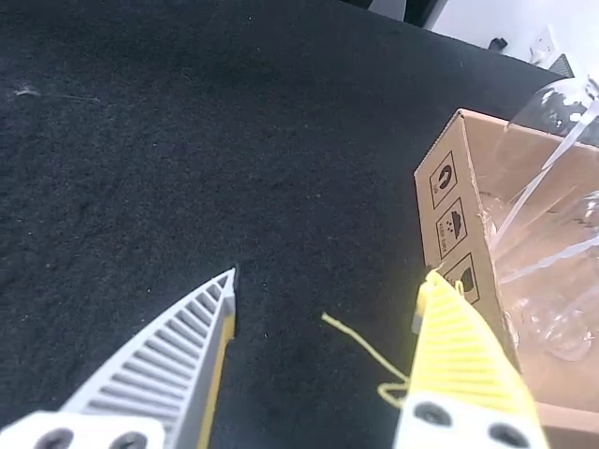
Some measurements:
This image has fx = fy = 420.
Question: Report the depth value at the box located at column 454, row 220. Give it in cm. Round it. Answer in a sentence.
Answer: I'd estimate 21 centimetres.

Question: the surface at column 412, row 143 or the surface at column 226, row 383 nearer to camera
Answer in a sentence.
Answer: The surface at column 226, row 383 is closest.

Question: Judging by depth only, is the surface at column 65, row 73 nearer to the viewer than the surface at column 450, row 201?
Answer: no

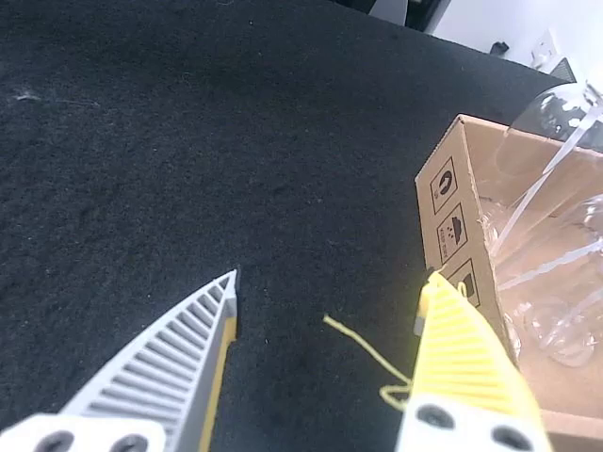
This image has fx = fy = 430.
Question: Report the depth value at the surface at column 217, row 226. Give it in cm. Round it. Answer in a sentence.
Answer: I'd estimate 22 centimetres.

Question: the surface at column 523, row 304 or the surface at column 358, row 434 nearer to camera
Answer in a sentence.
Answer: The surface at column 358, row 434 is closest.

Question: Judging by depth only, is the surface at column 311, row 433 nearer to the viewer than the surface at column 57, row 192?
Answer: yes

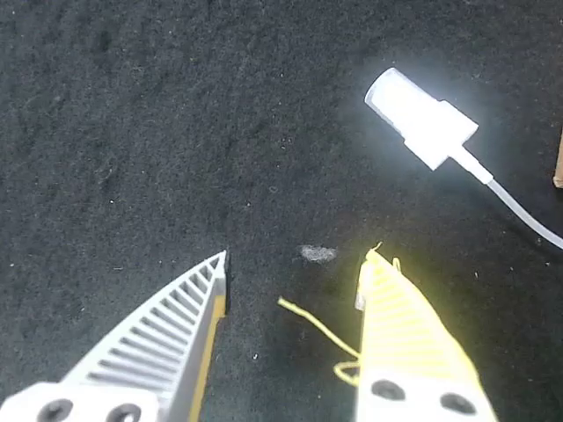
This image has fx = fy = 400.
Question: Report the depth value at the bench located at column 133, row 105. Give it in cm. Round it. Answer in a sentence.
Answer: I'd estimate 19 centimetres.

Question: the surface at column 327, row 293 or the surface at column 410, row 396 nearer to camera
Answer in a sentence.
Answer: The surface at column 410, row 396 is closest.

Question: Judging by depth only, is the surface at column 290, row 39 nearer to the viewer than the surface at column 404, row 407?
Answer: no

